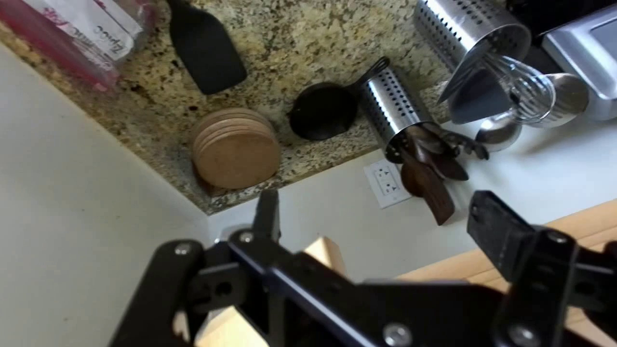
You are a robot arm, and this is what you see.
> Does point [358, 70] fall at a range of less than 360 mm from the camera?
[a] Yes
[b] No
b
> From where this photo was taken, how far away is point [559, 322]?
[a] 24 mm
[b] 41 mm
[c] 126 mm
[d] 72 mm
d
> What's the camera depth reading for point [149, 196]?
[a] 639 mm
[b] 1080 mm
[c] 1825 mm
a
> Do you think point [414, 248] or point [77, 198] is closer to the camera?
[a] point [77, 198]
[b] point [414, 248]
a
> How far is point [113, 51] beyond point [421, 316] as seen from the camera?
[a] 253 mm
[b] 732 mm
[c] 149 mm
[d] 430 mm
d
